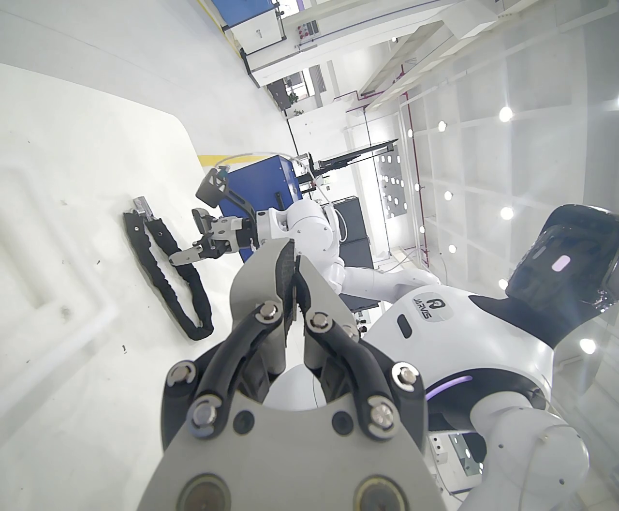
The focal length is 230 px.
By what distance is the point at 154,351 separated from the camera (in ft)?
1.165

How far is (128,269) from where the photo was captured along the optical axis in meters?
0.352

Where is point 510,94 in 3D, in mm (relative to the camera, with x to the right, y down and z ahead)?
(3402, -2609, 3336)

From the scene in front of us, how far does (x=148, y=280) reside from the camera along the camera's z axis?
38.4 cm

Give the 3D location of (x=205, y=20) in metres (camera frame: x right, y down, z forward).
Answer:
(-1.280, -3.350, 3.001)

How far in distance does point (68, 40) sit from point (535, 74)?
513.5cm

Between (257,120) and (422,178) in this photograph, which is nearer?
(257,120)

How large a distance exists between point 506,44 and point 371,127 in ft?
12.225

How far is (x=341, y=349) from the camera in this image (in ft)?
0.256

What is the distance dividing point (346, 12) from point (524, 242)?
5312 mm

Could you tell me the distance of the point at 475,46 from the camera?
354.1cm

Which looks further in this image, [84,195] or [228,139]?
[228,139]

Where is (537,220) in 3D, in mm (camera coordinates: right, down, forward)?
(3991, -630, 3566)

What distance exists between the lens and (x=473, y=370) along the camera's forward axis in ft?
1.194

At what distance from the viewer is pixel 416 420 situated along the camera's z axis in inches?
2.39

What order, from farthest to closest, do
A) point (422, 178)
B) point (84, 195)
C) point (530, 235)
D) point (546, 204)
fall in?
point (422, 178), point (530, 235), point (546, 204), point (84, 195)

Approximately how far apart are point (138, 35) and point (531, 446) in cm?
259.1

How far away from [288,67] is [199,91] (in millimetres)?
3453

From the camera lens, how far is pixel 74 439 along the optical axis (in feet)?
0.709

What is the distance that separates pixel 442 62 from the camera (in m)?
4.412

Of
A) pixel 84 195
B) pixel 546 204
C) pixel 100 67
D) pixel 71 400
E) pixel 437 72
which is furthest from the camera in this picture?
pixel 437 72

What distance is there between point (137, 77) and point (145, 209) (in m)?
1.634
